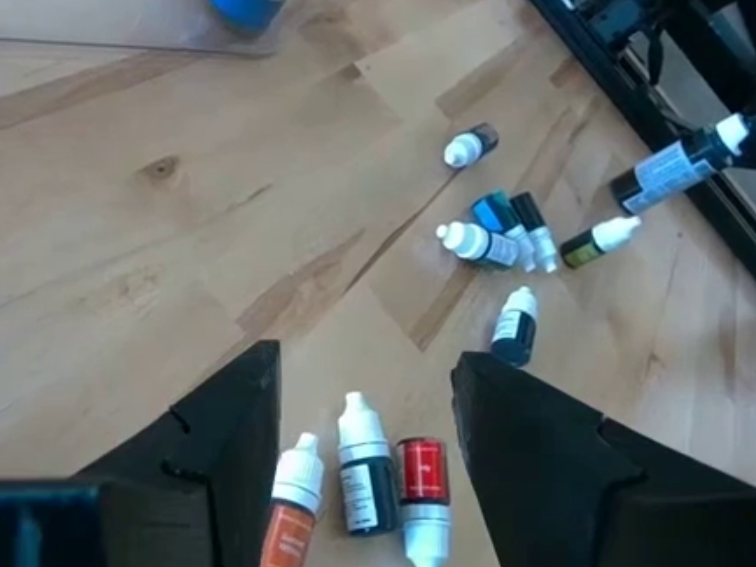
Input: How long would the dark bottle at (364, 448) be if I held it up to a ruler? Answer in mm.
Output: It's about 52 millimetres long.
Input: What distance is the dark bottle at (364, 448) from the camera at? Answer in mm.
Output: Approximately 210 millimetres.
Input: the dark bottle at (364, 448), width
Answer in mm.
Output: The dark bottle at (364, 448): about 19 millimetres.
